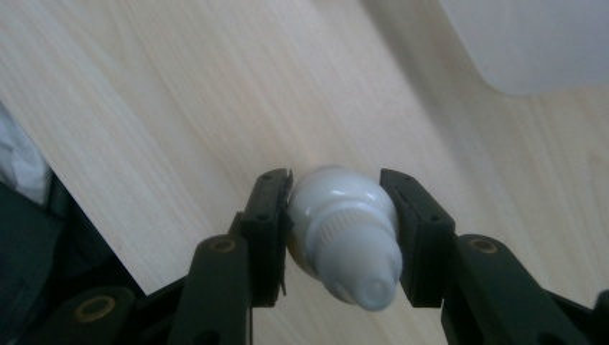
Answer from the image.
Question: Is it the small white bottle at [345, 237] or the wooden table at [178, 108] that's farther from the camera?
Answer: The wooden table, I'd say.

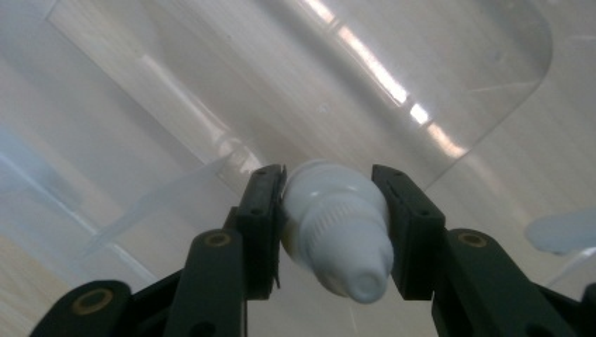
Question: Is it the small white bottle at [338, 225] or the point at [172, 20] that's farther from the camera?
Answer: The point at [172, 20], I'd say.

